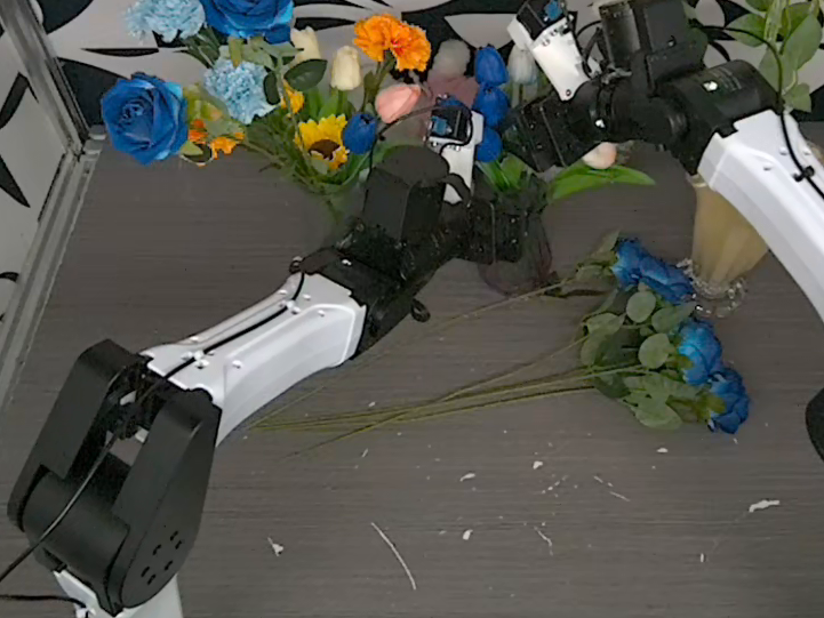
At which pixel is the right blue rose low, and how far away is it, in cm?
(697, 399), 93.2 cm
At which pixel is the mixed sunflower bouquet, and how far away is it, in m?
(223, 58), 0.668 m
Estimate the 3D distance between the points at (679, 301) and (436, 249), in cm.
36.2
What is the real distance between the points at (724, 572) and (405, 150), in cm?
52.8
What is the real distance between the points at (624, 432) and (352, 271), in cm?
41.8
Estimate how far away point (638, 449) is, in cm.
93.6
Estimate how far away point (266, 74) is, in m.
0.721
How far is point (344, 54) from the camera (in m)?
0.862
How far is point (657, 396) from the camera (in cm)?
92.7
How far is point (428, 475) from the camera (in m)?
0.913
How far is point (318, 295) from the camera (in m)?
0.637
